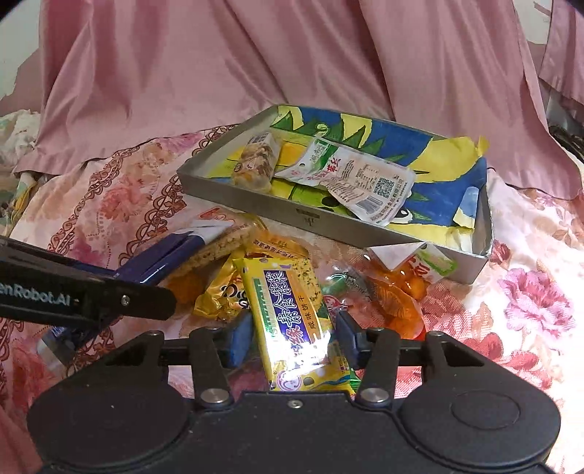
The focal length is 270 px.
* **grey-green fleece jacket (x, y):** not in this picture
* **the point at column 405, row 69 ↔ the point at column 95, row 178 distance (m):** 0.58
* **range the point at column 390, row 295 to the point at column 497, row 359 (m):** 0.12
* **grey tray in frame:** yes
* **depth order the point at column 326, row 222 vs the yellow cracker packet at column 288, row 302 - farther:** point at column 326, row 222
